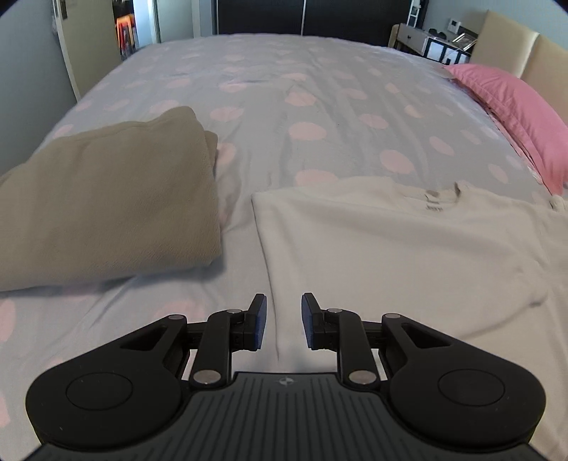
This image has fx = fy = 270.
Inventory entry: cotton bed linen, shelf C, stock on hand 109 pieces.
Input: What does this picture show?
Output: It shows a black two-fingered gripper over a spotted bed where a white garment and a folded brown cloth are lying.
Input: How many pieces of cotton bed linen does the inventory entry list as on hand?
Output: 109 pieces
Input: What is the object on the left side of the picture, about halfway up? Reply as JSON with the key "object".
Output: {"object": "folded brown cloth"}
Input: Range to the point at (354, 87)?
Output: around 66.0 cm
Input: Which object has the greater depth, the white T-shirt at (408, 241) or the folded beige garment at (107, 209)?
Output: the white T-shirt
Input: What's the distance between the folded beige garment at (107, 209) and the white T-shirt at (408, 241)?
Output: around 40.0 cm
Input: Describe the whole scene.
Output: A bed with a pale grey, pink-spotted cover fills most of the view, with a folded brown cloth on the left and a white garment spread out on the right. Something pink, like a pillow, lies by the headboard at the upper right. The black gripper of the camera's own device reaches in from the bottom edge.
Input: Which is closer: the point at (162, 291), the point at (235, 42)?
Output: the point at (162, 291)
